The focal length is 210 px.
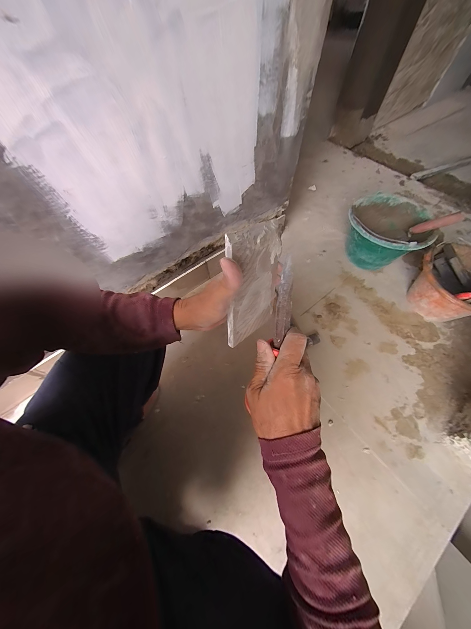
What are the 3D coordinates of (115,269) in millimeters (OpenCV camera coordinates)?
(-307, -115, 534)

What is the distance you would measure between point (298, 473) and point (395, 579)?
0.541m

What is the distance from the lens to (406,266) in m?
0.836

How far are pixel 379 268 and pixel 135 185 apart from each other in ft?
2.796

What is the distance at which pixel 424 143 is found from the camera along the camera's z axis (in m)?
1.297

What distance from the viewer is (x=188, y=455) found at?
57.5cm

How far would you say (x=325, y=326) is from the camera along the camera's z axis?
721mm

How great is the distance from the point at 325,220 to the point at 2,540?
1.169 m

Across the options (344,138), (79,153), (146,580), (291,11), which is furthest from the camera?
(344,138)

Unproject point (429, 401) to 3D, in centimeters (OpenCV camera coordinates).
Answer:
(55.9, 24.9, 59.8)

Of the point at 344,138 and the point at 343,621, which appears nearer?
the point at 343,621

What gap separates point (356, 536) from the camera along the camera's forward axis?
471 mm

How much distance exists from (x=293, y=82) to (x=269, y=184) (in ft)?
0.740

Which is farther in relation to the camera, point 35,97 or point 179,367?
point 179,367

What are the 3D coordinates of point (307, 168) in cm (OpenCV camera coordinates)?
(41.4, -83.4, 118.8)

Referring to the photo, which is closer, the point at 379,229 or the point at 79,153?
the point at 79,153

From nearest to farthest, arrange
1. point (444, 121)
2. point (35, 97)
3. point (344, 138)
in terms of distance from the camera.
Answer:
point (35, 97) → point (344, 138) → point (444, 121)

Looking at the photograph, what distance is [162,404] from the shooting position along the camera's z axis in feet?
2.014

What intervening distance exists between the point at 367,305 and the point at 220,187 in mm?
630

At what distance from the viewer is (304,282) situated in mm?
813

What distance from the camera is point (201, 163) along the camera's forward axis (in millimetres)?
485

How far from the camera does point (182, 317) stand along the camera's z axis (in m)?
0.262

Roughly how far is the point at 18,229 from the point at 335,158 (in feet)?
4.973
